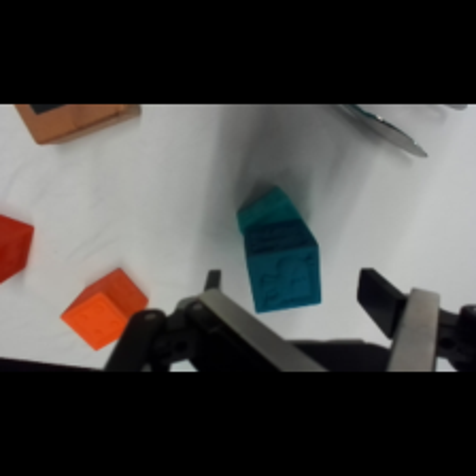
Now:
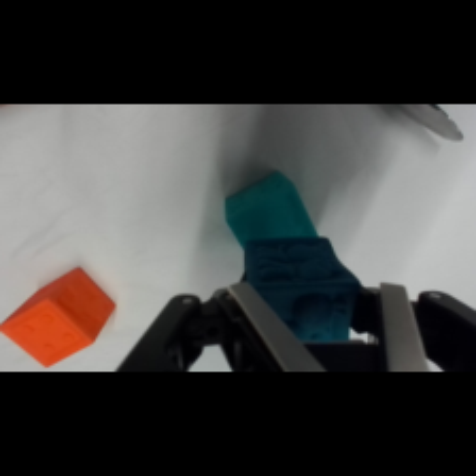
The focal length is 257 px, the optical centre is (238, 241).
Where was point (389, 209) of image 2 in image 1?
[373, 214]
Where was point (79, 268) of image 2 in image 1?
[119, 269]
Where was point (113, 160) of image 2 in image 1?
[149, 181]
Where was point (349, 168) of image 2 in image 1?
[338, 182]
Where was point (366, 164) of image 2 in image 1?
[352, 178]
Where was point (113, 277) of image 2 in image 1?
[146, 276]
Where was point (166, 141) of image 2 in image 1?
[191, 165]
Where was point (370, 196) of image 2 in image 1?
[357, 204]
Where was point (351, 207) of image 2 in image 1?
[341, 213]
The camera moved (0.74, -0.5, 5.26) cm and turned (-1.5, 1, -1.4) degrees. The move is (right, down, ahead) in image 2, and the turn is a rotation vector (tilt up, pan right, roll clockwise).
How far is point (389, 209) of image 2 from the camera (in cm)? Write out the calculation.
Match in image 1: (373, 214)
Lens distortion: small
With the camera's turn undone = (373, 214) rotated by (1.5, -1, 1.4) degrees = (368, 211)
Shift in x = 368 - 389 = -21 px
Pixels from centre = 368 - 238 = 130 px
Depth = (focal length * move right - pixels from centre * move ahead) / shift = (257 * 0.74 - 130 * 5.26) / (-21) = (190.18 - 683.8) / (-21) = -493.62 / (-21) = 23.5 cm
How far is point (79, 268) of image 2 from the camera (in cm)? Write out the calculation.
Match in image 1: (119, 269)
Lens distortion: small
With the camera's turn undone = (119, 269) rotated by (1.5, -1, 1.4) degrees = (113, 259)
Shift in x = 113 - 79 = 34 px
Pixels from centre = 113 - 238 = -125 px
Depth = (focal length * move right - pixels from centre * move ahead) / shift = (257 * 0.74 - (-125) * 5.26) / 34 = (190.18 - (-657.5)) / 34 = 847.68 / 34 = 24.9 cm
